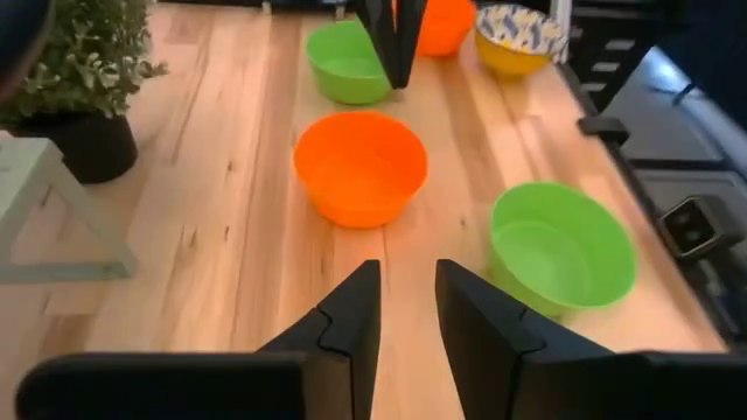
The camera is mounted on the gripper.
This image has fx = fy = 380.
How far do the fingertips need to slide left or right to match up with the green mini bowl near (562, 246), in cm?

right 16.3

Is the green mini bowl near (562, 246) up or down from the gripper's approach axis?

down

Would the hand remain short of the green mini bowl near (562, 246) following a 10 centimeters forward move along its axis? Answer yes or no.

yes

